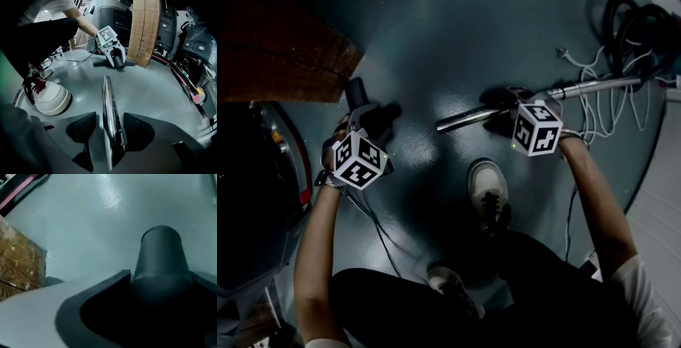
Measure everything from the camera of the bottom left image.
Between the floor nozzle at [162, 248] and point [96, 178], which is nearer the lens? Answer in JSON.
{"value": "floor nozzle at [162, 248]"}
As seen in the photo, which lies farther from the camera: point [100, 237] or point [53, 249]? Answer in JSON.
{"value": "point [53, 249]"}
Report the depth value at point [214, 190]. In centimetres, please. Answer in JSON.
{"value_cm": 11.0}
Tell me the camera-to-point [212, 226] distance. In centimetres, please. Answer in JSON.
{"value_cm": 10.3}
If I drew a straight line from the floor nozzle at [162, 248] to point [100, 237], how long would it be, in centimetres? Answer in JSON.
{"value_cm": 9.7}
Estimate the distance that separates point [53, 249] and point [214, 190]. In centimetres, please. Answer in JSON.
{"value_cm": 26.3}
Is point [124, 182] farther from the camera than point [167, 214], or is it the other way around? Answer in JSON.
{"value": "point [124, 182]"}
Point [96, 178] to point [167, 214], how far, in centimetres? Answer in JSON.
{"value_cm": 21.1}
